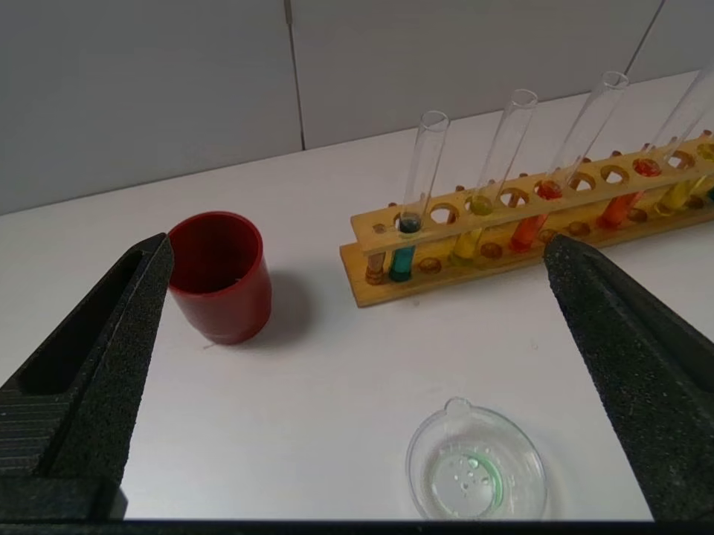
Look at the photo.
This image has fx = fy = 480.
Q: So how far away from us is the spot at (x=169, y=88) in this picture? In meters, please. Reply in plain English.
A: The depth of the spot at (x=169, y=88) is 0.45 m.
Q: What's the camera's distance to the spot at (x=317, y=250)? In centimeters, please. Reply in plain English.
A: Along the camera's viewing axis, the spot at (x=317, y=250) is 48 cm out.
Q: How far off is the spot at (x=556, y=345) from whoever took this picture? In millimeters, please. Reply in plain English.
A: Looking through the camera, the spot at (x=556, y=345) is about 420 mm away.
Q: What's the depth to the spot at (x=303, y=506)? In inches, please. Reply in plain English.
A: The spot at (x=303, y=506) appears at a camera distance of 13 in.
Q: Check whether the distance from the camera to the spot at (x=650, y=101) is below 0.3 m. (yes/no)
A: No
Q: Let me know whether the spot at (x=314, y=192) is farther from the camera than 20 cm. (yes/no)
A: Yes
